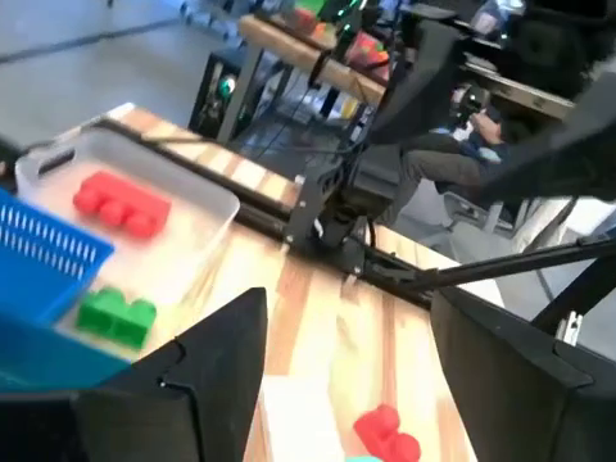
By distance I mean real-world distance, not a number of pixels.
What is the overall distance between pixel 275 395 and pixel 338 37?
174.8cm

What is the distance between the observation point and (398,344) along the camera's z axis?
548 mm

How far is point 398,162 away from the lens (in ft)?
1.774

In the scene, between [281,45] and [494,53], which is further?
[281,45]

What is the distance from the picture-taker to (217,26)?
468.8cm

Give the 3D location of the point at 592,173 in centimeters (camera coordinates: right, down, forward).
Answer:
(13.3, -2.7, 19.0)

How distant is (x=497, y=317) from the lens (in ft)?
0.276

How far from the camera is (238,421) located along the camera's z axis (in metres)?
0.079

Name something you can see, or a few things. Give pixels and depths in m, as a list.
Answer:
- green brick (116, 315): 0.374 m
- red brick (121, 204): 0.486 m

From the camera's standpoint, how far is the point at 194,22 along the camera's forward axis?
15.105 feet

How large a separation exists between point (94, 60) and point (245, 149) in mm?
1457

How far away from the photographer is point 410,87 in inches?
8.88

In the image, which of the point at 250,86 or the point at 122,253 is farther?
the point at 250,86

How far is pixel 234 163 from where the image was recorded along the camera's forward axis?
0.732 metres

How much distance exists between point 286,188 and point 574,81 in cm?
56.6

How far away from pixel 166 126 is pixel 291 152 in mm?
1750

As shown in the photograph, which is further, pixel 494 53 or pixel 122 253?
pixel 122 253

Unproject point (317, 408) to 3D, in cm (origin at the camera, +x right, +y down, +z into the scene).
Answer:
(0.9, 17.3, 40.0)
